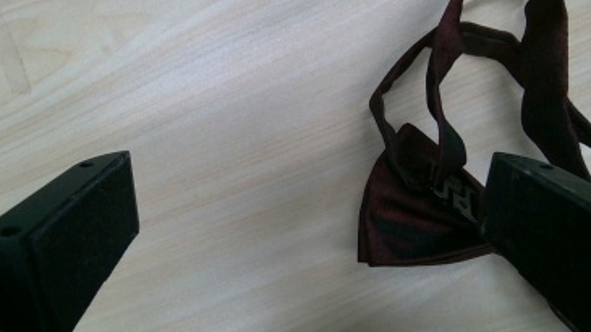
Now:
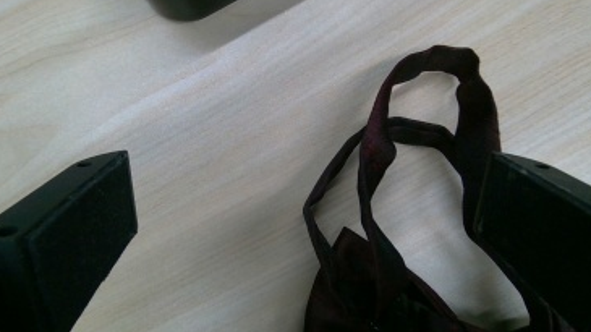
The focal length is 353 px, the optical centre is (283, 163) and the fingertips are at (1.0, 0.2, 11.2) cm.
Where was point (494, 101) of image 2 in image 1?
[567, 11]
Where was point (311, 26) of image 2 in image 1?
out of view
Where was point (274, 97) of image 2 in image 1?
[350, 3]
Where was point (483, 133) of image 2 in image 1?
[551, 36]
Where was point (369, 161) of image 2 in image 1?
[442, 49]
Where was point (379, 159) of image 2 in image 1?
[451, 48]
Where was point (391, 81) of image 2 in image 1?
out of view
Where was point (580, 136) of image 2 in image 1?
out of view
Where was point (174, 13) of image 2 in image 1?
out of view
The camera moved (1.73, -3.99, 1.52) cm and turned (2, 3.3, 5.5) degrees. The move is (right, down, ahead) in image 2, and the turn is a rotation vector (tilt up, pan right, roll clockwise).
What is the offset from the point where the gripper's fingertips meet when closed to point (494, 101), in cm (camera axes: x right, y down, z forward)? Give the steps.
Match in image 1: (567, 11)
Lens distortion: small
Without the rotation = (567, 11) rotated by (-2, -3.3, -5.5) degrees = (517, 7)
Parallax in y = 7 - 101 = -94 px
Pixels from centre = 7 - 163 = -156 px
Depth = (focal length × move down - pixels from centre × move ahead) / parallax = (353 × (-3.99) - (-156) × 1.52) / (-94) = (-1408.47 - (-237.12)) / (-94) = -1171.35 / (-94) = 12.5 cm
Right of the camera = (x - centre x) × depth / focal length = (494 - 283) × 12.5 / 353 = 7.5 cm
Down from the camera = (y - centre y) × depth / focal length = (101 - 163) × 12.5 / 353 = -2.2 cm
From the fingertips = (right, down, depth) - fingertips = (7.5, -2.2, 12.5) - (1.0, 0.2, 11.2) = (6.5, -2.4, 1.3) cm
Between the fingers? no
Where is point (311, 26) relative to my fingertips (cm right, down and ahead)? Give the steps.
Match in image 1: out of view, so can't triangulate
Depth ≈ 14.2 cm
Right of the camera = (x - centre x) × depth / focal length = (311 - 283) × 14.2 / 353 = 1.1 cm
Down from the camera = (y - centre y) × depth / focal length = (26 - 163) × 14.2 / 353 = -5.5 cm
From the fingertips = (right, down, depth) - fingertips = (1.1, -5.5, 14.2) - (1.0, 0.2, 11.2) = (0.1, -5.7, 3.0) cm
Between the fingers? no
